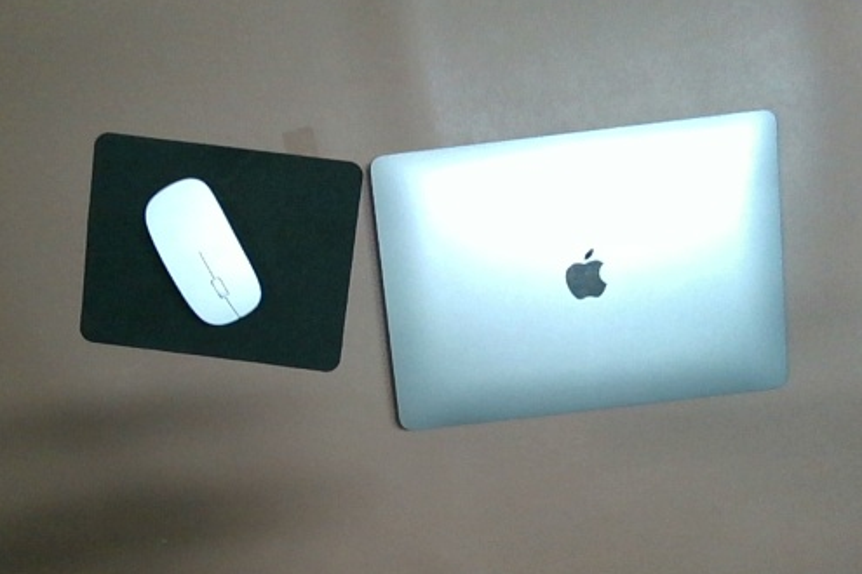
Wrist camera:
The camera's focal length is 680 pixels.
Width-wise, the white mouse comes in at fifty-four millimetres.
